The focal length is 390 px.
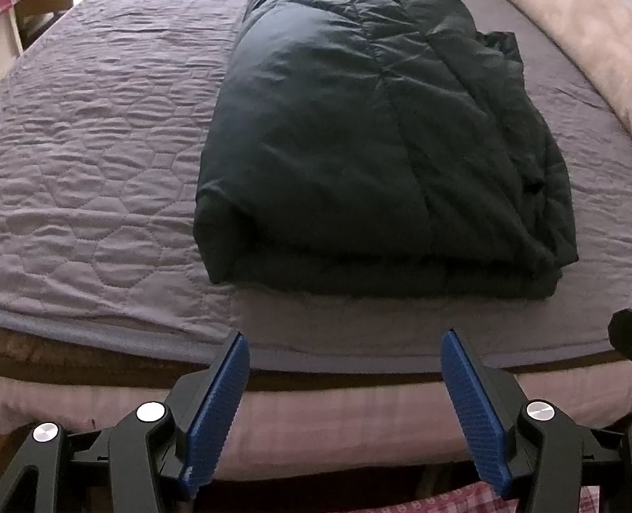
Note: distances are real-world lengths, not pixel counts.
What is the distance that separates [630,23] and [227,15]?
935 millimetres

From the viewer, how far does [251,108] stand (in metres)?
0.21

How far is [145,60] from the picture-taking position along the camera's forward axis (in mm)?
408

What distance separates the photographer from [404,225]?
0.700 feet

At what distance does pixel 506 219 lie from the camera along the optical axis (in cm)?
21.4

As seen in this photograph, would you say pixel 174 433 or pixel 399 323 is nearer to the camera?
pixel 174 433

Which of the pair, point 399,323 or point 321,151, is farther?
point 399,323

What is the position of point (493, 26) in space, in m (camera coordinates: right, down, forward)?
(0.366, -0.487, 0.636)

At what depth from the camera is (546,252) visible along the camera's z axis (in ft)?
0.72

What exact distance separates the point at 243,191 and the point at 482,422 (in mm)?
168

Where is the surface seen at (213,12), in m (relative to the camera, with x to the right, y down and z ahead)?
(-0.170, -0.383, 0.504)

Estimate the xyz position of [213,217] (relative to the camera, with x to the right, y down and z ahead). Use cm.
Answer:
(-6.0, -2.2, 21.7)

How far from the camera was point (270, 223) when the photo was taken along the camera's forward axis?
216mm

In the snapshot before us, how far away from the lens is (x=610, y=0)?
24.13 inches

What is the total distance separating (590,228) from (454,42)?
0.26 m

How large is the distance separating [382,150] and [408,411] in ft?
0.55

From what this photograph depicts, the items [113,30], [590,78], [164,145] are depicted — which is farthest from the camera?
[590,78]

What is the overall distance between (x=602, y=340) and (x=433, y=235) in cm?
19.7

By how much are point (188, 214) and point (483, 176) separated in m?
0.22

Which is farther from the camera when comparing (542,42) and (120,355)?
(542,42)

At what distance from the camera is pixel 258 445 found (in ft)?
0.77

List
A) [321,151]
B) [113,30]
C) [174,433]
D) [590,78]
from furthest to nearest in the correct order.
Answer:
[590,78], [113,30], [321,151], [174,433]

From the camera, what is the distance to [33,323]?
0.22 metres
